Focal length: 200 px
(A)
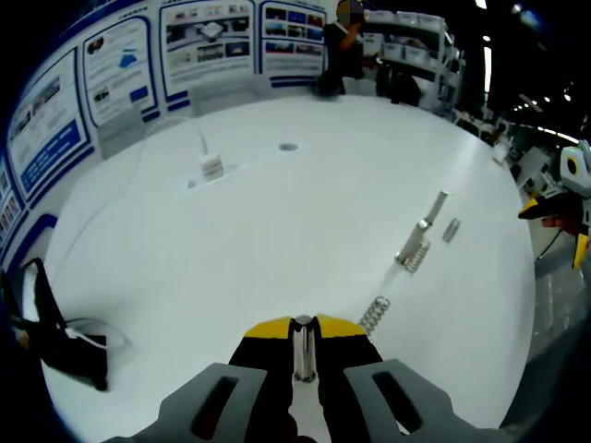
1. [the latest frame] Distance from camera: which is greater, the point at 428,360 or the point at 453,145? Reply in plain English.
Checking the point at 428,360 against the point at 453,145, the farther from the camera turns out to be the point at 453,145.
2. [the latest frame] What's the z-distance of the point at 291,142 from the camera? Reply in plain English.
The point at 291,142 sits 412 millimetres from the camera.
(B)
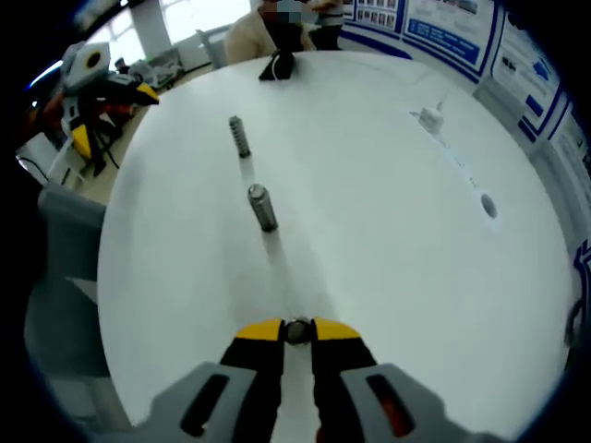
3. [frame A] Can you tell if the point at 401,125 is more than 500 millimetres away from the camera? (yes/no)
Yes
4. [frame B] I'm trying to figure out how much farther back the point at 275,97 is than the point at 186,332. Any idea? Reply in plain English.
Compared with the point at 186,332, the point at 275,97 is farther from the lens by 153 millimetres.
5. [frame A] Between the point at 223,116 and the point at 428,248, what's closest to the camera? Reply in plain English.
Checking the point at 223,116 against the point at 428,248, the one with less depth is the point at 428,248.
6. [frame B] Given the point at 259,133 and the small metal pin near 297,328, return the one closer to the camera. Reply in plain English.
From the camera's viewpoint, the closer of the point at 259,133 and the small metal pin near 297,328 is the small metal pin near 297,328.
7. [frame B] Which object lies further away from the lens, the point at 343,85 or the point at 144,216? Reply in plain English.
Of the two, the point at 343,85 and the point at 144,216, the farther is the point at 343,85.
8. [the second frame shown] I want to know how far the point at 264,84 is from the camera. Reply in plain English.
The point at 264,84 lies at roughly 327 millimetres from the camera.
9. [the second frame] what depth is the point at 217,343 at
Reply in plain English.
The point at 217,343 appears at a camera distance of 138 millimetres.
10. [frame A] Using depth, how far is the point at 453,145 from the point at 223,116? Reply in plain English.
The estimated distance from the point at 223,116 to the point at 453,145 is 913 millimetres.
